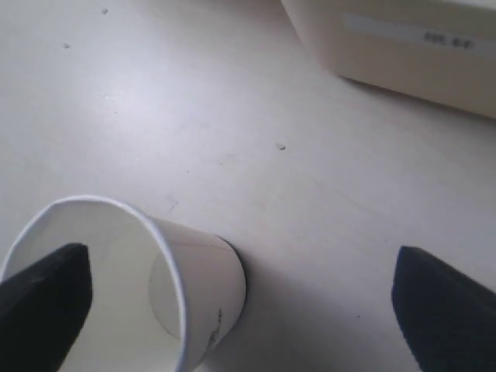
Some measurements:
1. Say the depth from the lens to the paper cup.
Approx. 7.2 inches.
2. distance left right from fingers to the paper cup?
2.1 inches left.
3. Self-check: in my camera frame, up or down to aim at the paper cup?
Down.
